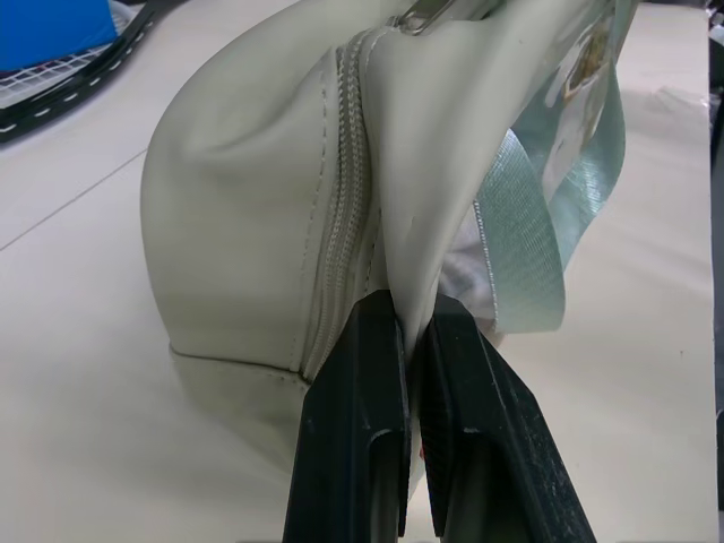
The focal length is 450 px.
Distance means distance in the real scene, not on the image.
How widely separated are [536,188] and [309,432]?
0.079m

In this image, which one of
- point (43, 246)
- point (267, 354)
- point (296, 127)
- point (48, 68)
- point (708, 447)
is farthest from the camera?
point (48, 68)

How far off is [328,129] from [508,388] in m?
0.063

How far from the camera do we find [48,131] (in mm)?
335

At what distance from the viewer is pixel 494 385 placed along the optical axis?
2.59 inches

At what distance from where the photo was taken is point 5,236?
262 millimetres

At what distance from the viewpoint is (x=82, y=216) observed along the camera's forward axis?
27.5 centimetres

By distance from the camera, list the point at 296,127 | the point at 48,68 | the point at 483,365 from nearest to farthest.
1. the point at 483,365
2. the point at 296,127
3. the point at 48,68

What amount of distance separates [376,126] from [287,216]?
0.100 ft

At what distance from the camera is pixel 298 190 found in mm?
102

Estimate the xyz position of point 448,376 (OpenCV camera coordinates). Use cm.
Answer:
(1.3, 1.5, 6.6)

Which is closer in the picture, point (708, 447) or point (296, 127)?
point (296, 127)

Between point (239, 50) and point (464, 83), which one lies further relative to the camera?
point (239, 50)

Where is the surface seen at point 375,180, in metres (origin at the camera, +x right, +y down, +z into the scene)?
(0.002, -0.019, 0.093)

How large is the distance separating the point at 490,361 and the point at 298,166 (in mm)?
59

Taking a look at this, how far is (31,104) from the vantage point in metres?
0.327

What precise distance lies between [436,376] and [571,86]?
0.121 meters

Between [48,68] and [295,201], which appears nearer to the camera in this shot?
[295,201]

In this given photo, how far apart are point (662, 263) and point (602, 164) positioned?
96 mm

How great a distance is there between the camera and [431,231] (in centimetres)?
7.6

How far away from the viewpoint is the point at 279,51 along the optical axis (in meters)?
0.113

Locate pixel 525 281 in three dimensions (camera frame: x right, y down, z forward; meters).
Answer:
(0.044, 0.002, 0.122)

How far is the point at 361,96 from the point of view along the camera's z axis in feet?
0.306
